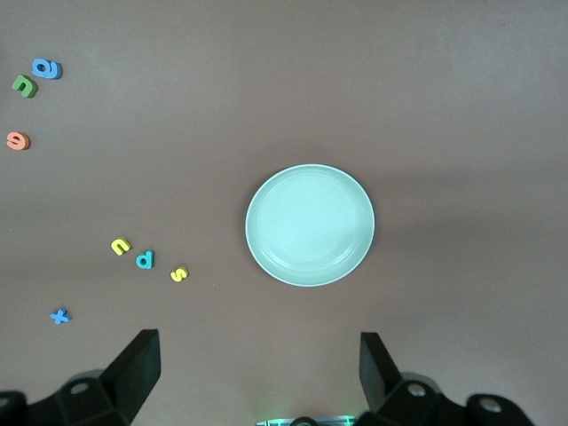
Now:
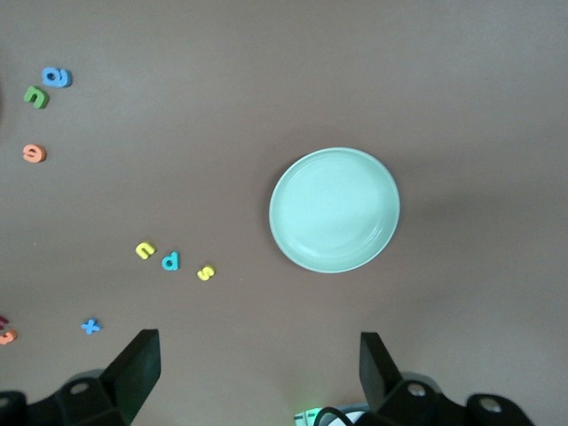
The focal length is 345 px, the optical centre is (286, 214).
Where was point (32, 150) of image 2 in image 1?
[16, 137]
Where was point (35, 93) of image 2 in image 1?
[23, 82]
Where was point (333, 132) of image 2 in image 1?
[315, 148]
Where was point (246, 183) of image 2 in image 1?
[225, 190]
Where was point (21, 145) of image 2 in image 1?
[5, 131]
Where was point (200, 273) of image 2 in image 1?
[173, 274]
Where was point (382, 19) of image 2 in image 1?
[372, 43]
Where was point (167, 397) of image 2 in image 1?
hidden
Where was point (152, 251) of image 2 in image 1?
[127, 248]
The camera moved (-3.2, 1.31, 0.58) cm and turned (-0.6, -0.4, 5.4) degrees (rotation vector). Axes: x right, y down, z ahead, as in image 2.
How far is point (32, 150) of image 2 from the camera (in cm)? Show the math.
In image 1: (16, 137)
Lens distortion: small
Corrected for the turn = (16, 137) rotated by (0.6, 0.4, -5.4) degrees = (13, 159)
Shift in x = 13 − 32 = -19 px
Pixels from centre = 13 − 286 = -273 px
Depth = (focal length × move right − pixels from centre × move ahead) / shift = (345 × (-3.2) − (-273) × 0.58) / (-19) = (-1104 − (-158.34)) / (-19) = -945.66 / (-19) = 49.8 cm
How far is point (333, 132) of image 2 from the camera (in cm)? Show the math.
In image 1: (315, 148)
Lens distortion: small
Corrected for the turn = (315, 148) rotated by (0.6, 0.4, -5.4) degrees = (311, 142)
Shift in x = 311 − 333 = -22 px
Pixels from centre = 311 − 286 = 25 px
Depth = (focal length × move right − pixels from centre × move ahead) / shift = (345 × (-3.2) − 25 × 0.58) / (-22) = (-1104 − 14.5) / (-22) = -1118.5 / (-22) = 50.8 cm
